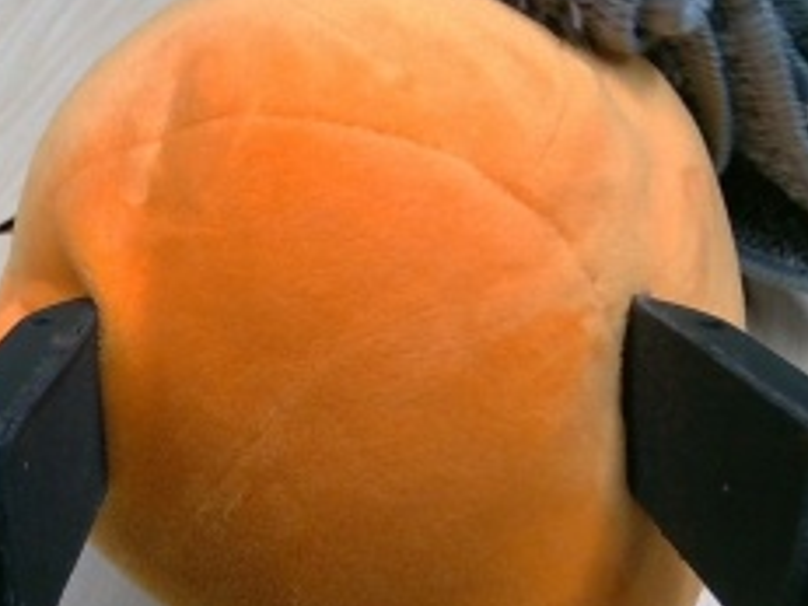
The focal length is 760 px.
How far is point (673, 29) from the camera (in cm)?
12.1
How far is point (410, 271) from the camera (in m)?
0.083
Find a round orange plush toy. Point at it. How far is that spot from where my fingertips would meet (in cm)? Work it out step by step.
Where the fingertips would meet: at (361, 345), depth ≈ 11.4 cm
Round orange plush toy: at (365, 197), depth ≈ 8.4 cm
Forward = object depth - fingertip depth = 8.4 - 11.4 = -3.0 cm
Right of the fingertips ≈ -0.2 cm
Down from the fingertips ≈ -1.8 cm
Straight-line distance = √(forward² + right² + down²) = √((-3.0)² + (-0.2)² + (-1.8)²) = 3.5 cm
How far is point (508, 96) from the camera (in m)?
0.087
